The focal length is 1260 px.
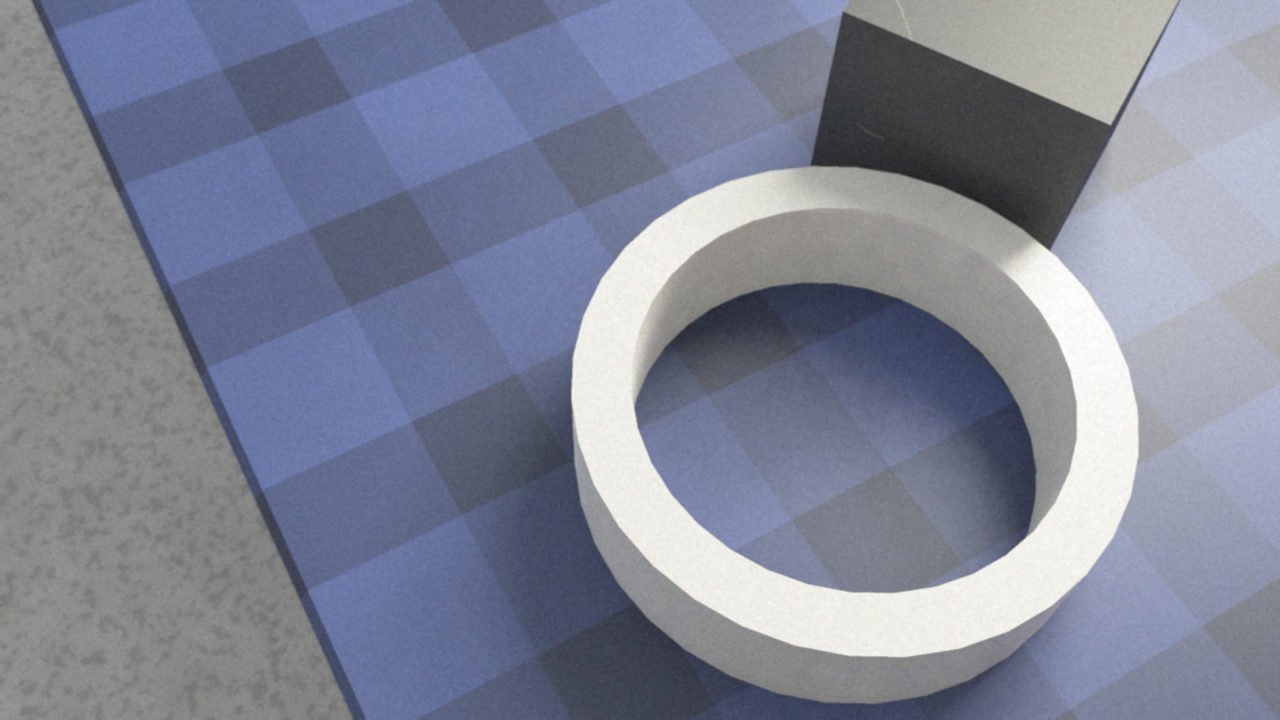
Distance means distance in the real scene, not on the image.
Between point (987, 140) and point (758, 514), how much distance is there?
0.080 meters

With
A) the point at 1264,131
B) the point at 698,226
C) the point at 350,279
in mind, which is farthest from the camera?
the point at 1264,131

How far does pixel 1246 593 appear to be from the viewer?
221 millimetres

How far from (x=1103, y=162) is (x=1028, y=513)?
89mm

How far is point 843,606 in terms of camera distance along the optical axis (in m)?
0.193

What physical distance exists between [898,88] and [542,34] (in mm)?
95

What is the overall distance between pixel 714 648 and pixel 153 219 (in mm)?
146

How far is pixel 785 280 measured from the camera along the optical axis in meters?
0.253

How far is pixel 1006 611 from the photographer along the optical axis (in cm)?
19.3

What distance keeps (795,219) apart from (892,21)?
3.9cm

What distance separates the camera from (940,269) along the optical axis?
0.786ft

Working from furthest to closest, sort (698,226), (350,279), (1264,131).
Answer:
(1264,131), (350,279), (698,226)

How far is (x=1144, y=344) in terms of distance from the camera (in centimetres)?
24.8

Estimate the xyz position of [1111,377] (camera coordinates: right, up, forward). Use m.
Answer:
(0.081, -0.003, 0.216)

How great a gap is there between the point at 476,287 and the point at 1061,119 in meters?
0.114

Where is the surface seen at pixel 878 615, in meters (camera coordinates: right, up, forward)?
(0.037, -0.039, 0.192)

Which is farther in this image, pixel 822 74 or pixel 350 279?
pixel 822 74

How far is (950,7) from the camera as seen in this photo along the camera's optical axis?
22.5 cm

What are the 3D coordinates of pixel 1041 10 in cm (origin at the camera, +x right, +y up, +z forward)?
(7.2, 6.3, 22.5)

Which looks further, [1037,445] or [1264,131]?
[1264,131]

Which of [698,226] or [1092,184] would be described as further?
[1092,184]

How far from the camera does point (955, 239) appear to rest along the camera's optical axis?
231mm

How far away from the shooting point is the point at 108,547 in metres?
1.143
